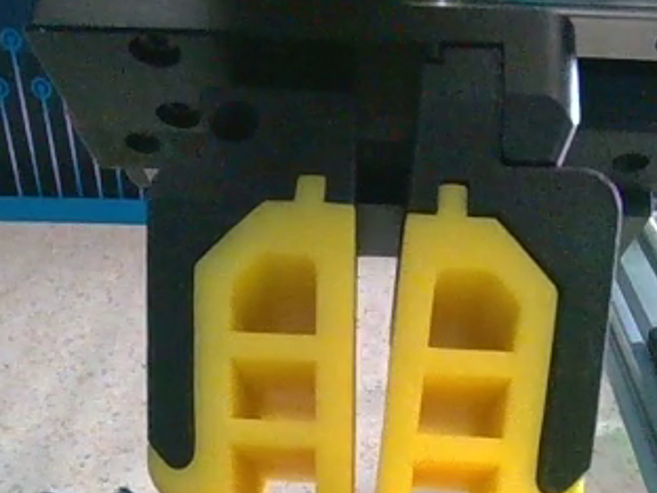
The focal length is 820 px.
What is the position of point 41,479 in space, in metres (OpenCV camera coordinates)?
(-0.143, 0.116, 0.398)

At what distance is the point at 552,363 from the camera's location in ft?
0.322

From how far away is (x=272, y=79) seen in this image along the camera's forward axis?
0.112 meters

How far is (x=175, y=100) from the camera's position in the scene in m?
0.119

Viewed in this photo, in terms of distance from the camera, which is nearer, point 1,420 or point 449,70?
point 449,70

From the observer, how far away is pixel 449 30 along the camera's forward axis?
0.343 feet

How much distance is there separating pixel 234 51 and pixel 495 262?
0.141 ft

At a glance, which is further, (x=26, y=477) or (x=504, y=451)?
(x=26, y=477)

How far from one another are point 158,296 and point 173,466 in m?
0.021

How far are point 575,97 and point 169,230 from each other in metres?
0.053

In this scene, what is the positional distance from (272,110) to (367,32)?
15mm

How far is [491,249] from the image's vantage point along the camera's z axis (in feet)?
0.326

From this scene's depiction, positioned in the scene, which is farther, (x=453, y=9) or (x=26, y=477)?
(x=26, y=477)

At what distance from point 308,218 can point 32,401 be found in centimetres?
40.0

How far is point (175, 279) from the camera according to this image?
0.102m

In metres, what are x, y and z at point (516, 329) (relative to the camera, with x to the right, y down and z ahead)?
(0.023, 0.010, 0.099)

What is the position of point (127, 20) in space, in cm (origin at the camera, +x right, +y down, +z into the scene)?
(-2.5, -2.8, 10.6)

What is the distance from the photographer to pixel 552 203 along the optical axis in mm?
99

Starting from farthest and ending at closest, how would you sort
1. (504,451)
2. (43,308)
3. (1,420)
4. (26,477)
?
(43,308)
(1,420)
(26,477)
(504,451)

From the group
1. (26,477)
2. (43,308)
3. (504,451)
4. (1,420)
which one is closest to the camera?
(504,451)

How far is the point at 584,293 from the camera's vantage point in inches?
3.87

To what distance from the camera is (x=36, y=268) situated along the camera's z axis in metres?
0.598

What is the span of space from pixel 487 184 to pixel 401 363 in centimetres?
2.4
